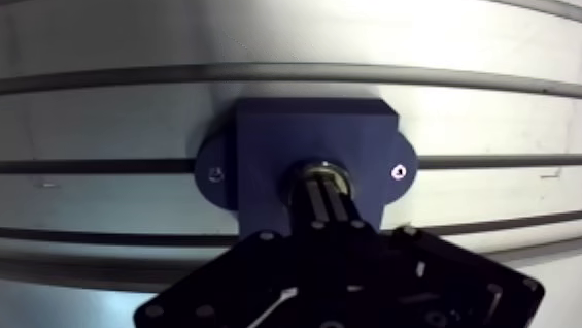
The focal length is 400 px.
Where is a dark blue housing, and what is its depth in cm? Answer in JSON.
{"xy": [268, 141], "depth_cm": 17.8}
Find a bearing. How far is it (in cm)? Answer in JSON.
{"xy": [324, 168], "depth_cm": 17.8}
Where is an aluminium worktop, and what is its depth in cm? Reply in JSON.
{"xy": [73, 117], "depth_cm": 19.5}
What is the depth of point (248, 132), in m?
0.176
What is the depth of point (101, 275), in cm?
23.8
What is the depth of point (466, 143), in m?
0.204
